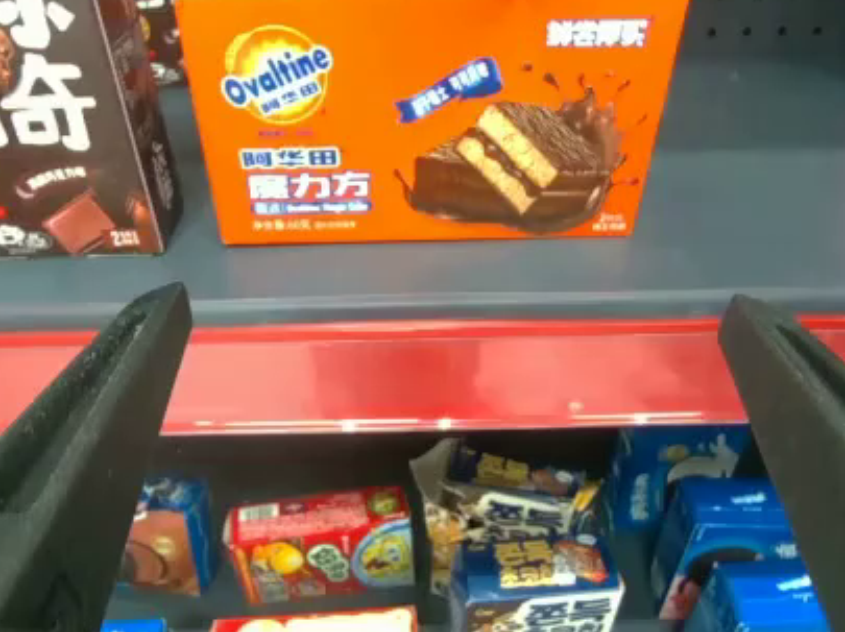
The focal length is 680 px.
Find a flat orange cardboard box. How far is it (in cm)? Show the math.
Location: (432, 105)
Opposite edges: (195, 106), (662, 106)
Size in the image = 662 - 195 = 467 px
Physical size ≈ 17.3 cm
Distance from the camera = focal length × physical size / size in the image = 680 × 17.3 / 467 = 25.2 cm
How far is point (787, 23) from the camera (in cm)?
46.5
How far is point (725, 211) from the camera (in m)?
0.306
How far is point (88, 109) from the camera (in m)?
0.244
